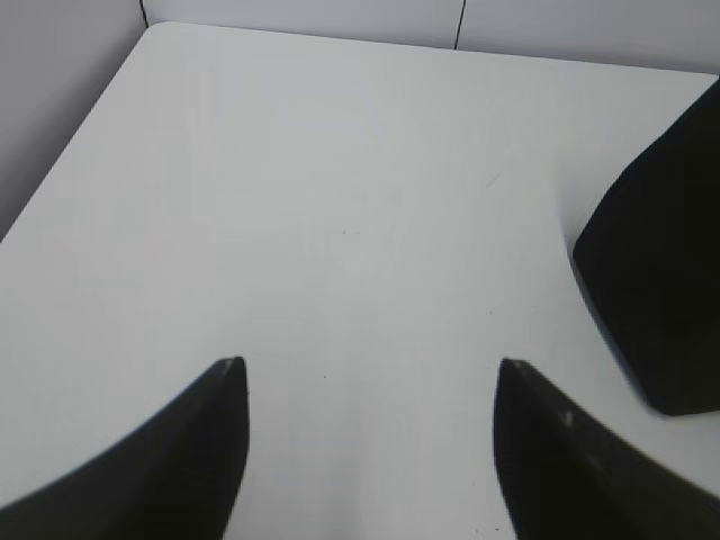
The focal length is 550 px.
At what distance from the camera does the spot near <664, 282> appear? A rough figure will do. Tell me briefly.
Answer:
Maybe 36 centimetres.
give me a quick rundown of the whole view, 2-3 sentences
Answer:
A mostly bare white surface fills the view, with a few small specks on it and thin dark seams near the top and left. A dark, angular object is partly in view at the right edge. Two dark, blurry gripper fingers show at the bottom corners.
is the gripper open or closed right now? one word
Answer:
Open
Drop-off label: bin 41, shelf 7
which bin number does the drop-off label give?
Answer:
The label gives bin 41.
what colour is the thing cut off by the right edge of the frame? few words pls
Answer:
Black, or very dark
